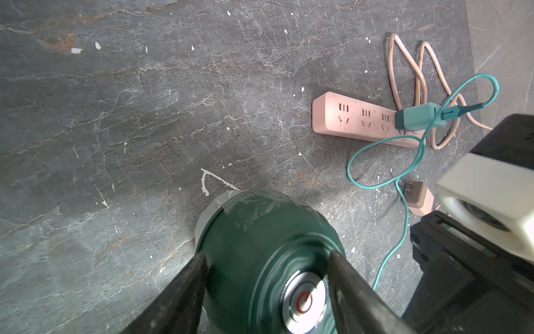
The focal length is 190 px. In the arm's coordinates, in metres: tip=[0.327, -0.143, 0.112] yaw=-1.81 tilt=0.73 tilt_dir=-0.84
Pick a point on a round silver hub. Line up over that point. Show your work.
Round silver hub: pixel (303, 301)
Where the gripper would land: (266, 265)
Offset right in the picture ≈ 0.012 m
Offset up in the picture ≈ -0.012 m
Picture right, in the arm's axes = (cos(yaw), sin(yaw)) = (cos(-1.81), sin(-1.81)) = (-0.237, -0.972)
Picture up, in the arm's axes = (-sin(yaw), cos(yaw)) = (0.972, -0.237)
Move = offset right * picture right + offset up * picture up = 0.012 * (-0.237, -0.972) + (-0.012) * (0.972, -0.237) = (-0.015, -0.009) m
Goal = tip + move = (0.327, -0.143) + (-0.015, -0.009) = (0.312, -0.152) m
Distance to move = sqrt((-0.015)^2 + (-0.009)^2) = 0.017 m
Lined up before the move (within 0.02 m)? 0.017 < 0.02, so yes
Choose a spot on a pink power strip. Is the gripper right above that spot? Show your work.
Pink power strip: pixel (355, 119)
Where the gripper would land: (266, 265)
Offset right in the picture ≈ 0.162 m
Offset up in the picture ≈ 0.114 m
Picture right, in the arm's axes = (cos(yaw), sin(yaw)) = (cos(-1.81), sin(-1.81)) = (-0.237, -0.972)
Picture up, in the arm's axes = (-sin(yaw), cos(yaw)) = (0.972, -0.237)
Move = offset right * picture right + offset up * picture up = 0.162 * (-0.237, -0.972) + 0.114 * (0.972, -0.237) = (0.072, -0.184) m
Goal = tip + move = (0.327, -0.143) + (0.072, -0.184) = (0.399, -0.327) m
Distance to move = sqrt(0.072^2 + (-0.184)^2) = 0.198 m
Lined up (within 0.02 m)? 0.198 >= 0.02, so no
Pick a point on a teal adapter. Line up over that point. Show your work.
Teal adapter: pixel (418, 116)
Where the gripper would land: (266, 265)
Offset right in the picture ≈ 0.248 m
Offset up in the picture ≈ 0.120 m
Picture right, in the arm's axes = (cos(yaw), sin(yaw)) = (cos(-1.81), sin(-1.81)) = (-0.237, -0.972)
Picture up, in the arm's axes = (-sin(yaw), cos(yaw)) = (0.972, -0.237)
Move = offset right * picture right + offset up * picture up = 0.248 * (-0.237, -0.972) + 0.120 * (0.972, -0.237) = (0.058, -0.269) m
Goal = tip + move = (0.327, -0.143) + (0.058, -0.269) = (0.385, -0.412) m
Distance to move = sqrt(0.058^2 + (-0.269)^2) = 0.275 m
Lined up before the move (within 0.02 m)? 0.275 >= 0.02, so no
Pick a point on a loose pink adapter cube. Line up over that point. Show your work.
Loose pink adapter cube: pixel (418, 198)
Where the gripper would land: (266, 265)
Offset right in the picture ≈ 0.319 m
Offset up in the picture ≈ 0.013 m
Picture right, in the arm's axes = (cos(yaw), sin(yaw)) = (cos(-1.81), sin(-1.81)) = (-0.237, -0.972)
Picture up, in the arm's axes = (-sin(yaw), cos(yaw)) = (0.972, -0.237)
Move = offset right * picture right + offset up * picture up = 0.319 * (-0.237, -0.972) + 0.013 * (0.972, -0.237) = (-0.063, -0.313) m
Goal = tip + move = (0.327, -0.143) + (-0.063, -0.313) = (0.264, -0.456) m
Distance to move = sqrt((-0.063)^2 + (-0.313)^2) = 0.319 m
Lined up before the move (within 0.02 m)? 0.319 >= 0.02, so no
